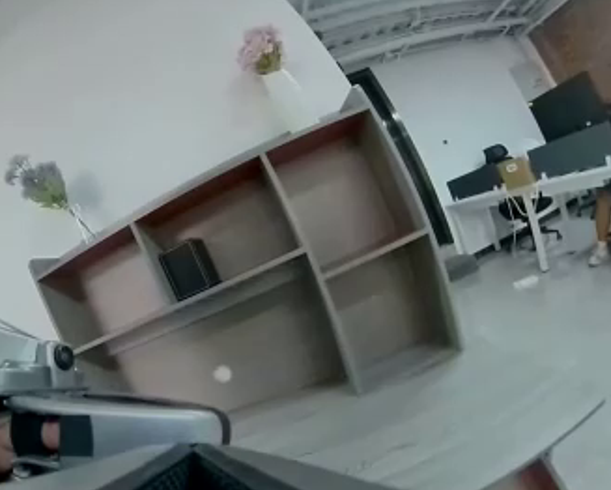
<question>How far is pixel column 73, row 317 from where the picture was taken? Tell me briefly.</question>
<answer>It's about 50.4 centimetres away.</answer>
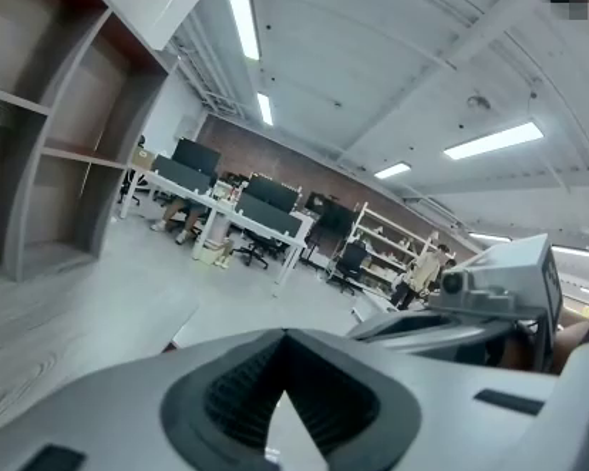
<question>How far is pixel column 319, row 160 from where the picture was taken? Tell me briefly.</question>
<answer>It's about 441.0 centimetres away.</answer>
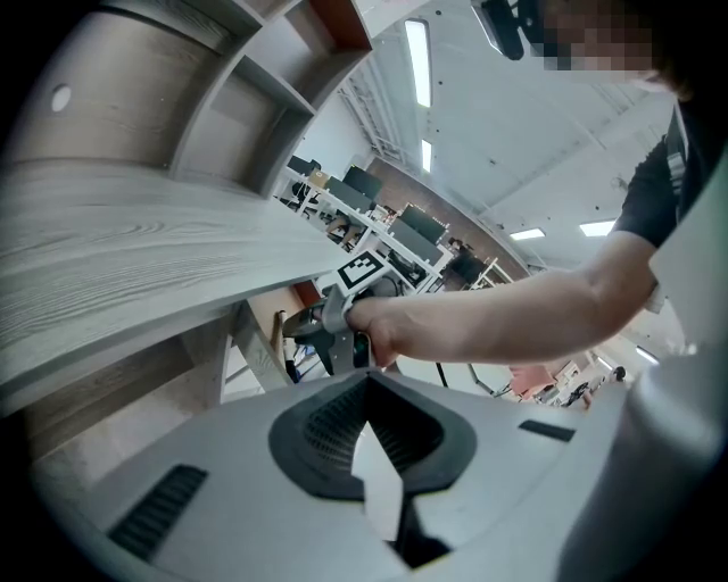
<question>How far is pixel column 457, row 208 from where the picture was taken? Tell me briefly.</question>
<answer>It's about 394.8 centimetres away.</answer>
